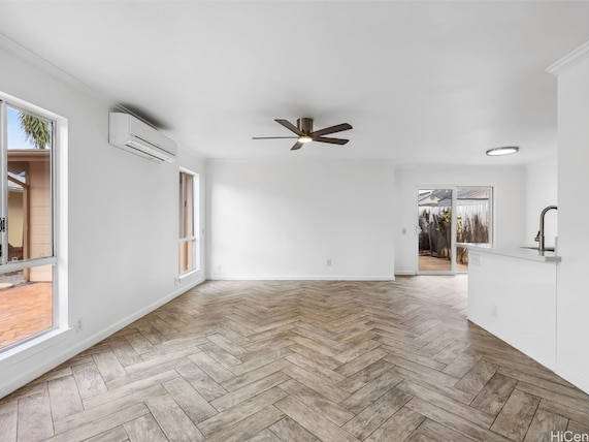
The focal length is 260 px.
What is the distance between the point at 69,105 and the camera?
2.48 meters

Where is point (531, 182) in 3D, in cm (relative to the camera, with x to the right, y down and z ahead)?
(534, -87, 564)

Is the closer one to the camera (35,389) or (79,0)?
(79,0)

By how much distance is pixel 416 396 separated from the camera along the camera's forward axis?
184cm

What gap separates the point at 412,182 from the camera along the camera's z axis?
19.7ft

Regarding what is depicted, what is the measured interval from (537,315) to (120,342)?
4.03 metres

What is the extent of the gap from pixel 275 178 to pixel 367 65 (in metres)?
3.60

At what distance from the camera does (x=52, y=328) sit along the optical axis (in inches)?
95.4

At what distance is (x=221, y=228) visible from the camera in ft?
18.4

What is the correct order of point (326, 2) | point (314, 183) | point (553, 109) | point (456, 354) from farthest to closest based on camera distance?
point (314, 183)
point (553, 109)
point (456, 354)
point (326, 2)

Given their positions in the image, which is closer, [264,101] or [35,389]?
[35,389]

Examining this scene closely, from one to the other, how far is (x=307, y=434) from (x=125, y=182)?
315 cm

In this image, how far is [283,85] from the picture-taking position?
245 cm

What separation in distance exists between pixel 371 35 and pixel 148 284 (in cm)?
378

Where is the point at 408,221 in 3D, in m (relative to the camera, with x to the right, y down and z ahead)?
(2.71, 0.01, 6.02)

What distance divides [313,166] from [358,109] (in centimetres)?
259

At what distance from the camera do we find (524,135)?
12.3 feet

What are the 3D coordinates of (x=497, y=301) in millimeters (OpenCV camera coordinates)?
(2251, 882, 2789)

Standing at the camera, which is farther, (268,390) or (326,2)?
(268,390)

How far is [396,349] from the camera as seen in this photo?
8.25ft

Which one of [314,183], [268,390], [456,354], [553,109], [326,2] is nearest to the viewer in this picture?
[326,2]

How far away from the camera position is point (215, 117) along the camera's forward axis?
3.29m

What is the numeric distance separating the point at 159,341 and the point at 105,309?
687mm
